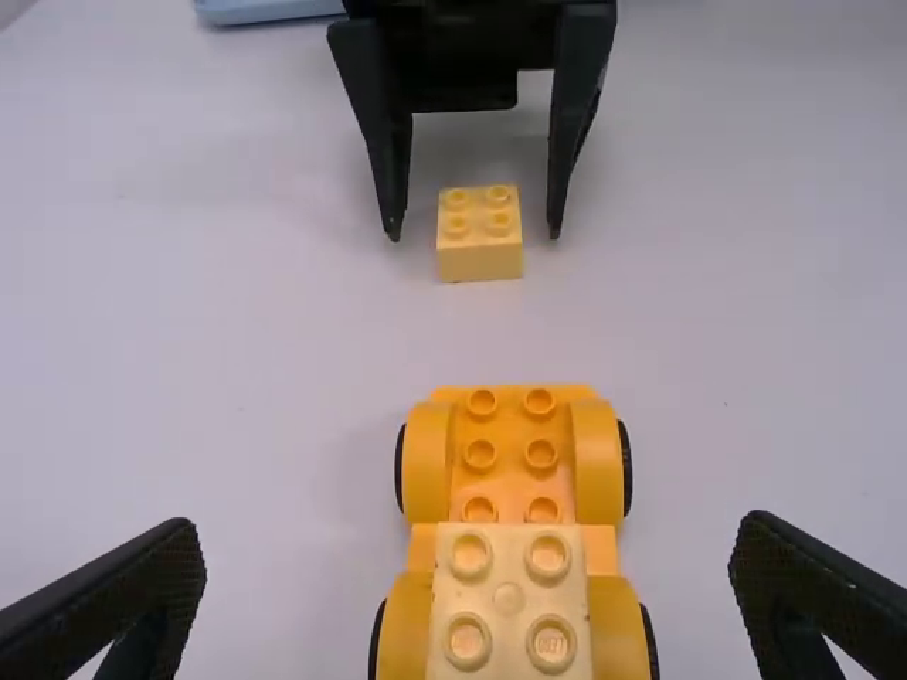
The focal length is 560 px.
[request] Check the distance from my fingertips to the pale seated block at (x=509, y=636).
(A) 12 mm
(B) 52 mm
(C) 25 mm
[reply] C
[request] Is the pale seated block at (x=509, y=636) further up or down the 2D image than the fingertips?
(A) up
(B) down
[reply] B
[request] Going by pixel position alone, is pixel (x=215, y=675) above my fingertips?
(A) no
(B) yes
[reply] A
